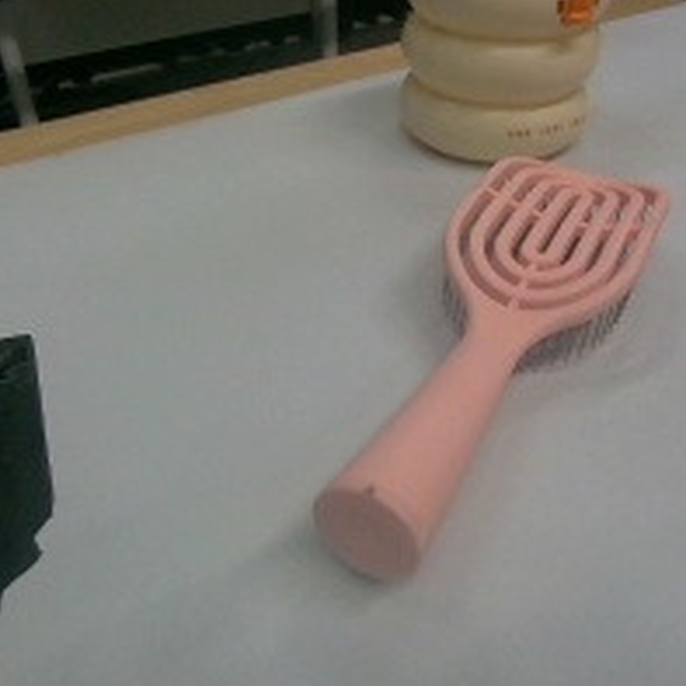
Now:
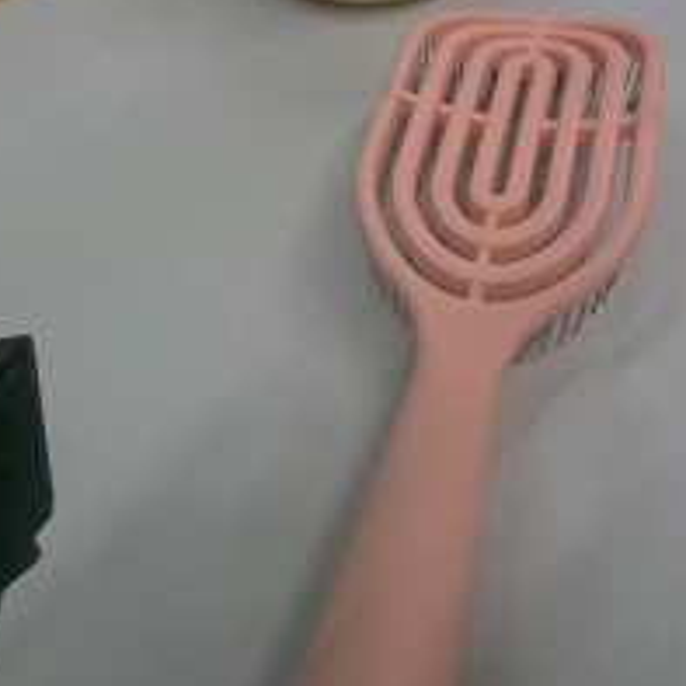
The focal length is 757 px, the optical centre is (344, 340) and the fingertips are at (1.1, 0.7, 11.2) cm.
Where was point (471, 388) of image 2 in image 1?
[497, 350]
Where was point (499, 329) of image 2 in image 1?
[525, 324]
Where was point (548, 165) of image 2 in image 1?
[577, 243]
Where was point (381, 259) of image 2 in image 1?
[453, 274]
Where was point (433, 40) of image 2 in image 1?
[514, 168]
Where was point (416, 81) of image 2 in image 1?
[498, 185]
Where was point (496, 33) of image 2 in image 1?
[560, 176]
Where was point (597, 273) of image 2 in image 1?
[599, 300]
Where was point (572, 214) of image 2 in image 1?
[589, 269]
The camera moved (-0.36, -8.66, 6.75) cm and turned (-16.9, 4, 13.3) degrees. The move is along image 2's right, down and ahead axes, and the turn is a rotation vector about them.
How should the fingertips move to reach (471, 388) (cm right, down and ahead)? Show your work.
Same point in image 1: (497, 350)
Lens distortion: small
Without the rotation = (497, 350) rotated by (16.9, -4, -13.3) degrees = (420, 93)
Disparity in y = 93 − 388 = -295 px
Pixels from centre = 93 − 340 = -247 px
Depth = (focal length × move down − pixels from centre × move ahead) ÷ disparity = (757 × (-8.66) − (-247) × 6.75) ÷ (-295) = (-6555.62 − (-1667.25)) ÷ (-295) = -4888.37 ÷ (-295) = 16.6 cm
Right of the camera = (x − centre x) × depth ÷ focal length = (471 − 344) × 16.6 ÷ 757 = 2.8 cm
Down from the camera = (y − centre y) × depth ÷ focal length = (388 − 340) × 16.6 ÷ 757 = 1.1 cm
Offset = (right, down, depth) − fingertips = (2.8, 1.1, 16.6) − (1.1, 0.7, 11.2) = (1.7, 0.4, 5.4) cm
Would the fingertips close on that exact spot? no
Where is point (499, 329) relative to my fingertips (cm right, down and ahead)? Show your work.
Same point in image 1: (525, 324)
Lens distortion: small
Without the rotation = (525, 324) rotated by (16.9, -4, -13.3) degrees = (443, 58)
Disparity in y = 58 − 329 = -271 px
Pixels from centre = 58 − 340 = -282 px
Depth = (focal length × move down − pixels from centre × move ahead) ÷ disparity = (757 × (-8.66) − (-282) × 6.75) ÷ (-271) = (-6555.62 − (-1903.5)) ÷ (-271) = -4652.12 ÷ (-271) = 17.2 cm
Right of the camera = (x − centre x) × depth ÷ focal length = (499 − 344) × 17.2 ÷ 757 = 3.5 cm
Down from the camera = (y − centre y) × depth ÷ focal length = (329 − 340) × 17.2 ÷ 757 = -0.2 cm
Offset = (right, down, depth) − fingertips = (3.5, -0.2, 17.2) − (1.1, 0.7, 11.2) = (2.4, -0.9, 6.0) cm
Would the fingertips close on that exact spot? no
